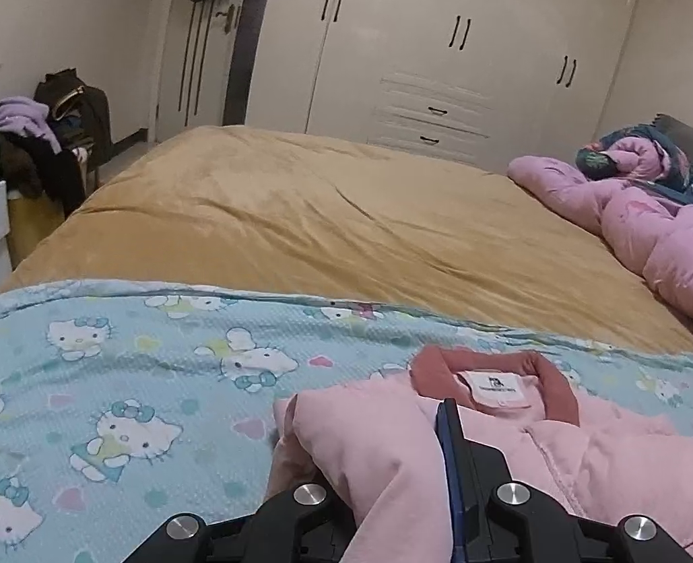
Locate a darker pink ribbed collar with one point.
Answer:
[558,385]

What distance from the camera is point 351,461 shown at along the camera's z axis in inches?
2.90

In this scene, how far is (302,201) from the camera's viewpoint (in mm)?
1014

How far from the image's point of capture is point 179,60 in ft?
8.61

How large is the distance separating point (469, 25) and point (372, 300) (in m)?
2.36

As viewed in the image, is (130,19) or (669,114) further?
(130,19)

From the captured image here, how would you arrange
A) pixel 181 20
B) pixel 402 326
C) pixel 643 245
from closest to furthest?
pixel 402 326, pixel 643 245, pixel 181 20

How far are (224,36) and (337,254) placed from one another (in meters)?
2.41

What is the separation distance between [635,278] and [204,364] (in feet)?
3.97

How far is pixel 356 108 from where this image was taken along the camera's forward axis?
2.48 m

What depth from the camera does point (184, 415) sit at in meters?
0.42

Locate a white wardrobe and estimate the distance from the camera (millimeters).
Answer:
(450, 28), 2200 millimeters

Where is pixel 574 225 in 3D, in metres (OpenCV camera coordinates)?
(0.841, -0.226, 1.377)

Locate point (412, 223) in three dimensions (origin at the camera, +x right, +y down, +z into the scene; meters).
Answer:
(0.162, -0.146, 1.017)

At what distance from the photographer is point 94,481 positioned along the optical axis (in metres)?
0.32

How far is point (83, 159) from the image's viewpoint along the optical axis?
1.50 meters

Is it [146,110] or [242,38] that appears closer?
[242,38]

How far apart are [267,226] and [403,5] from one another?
2089mm

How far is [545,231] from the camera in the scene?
1.23 meters

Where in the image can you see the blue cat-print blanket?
[107,399]

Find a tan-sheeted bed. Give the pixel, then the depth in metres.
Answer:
[289, 210], 0.936 metres

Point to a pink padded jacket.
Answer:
[646, 479]
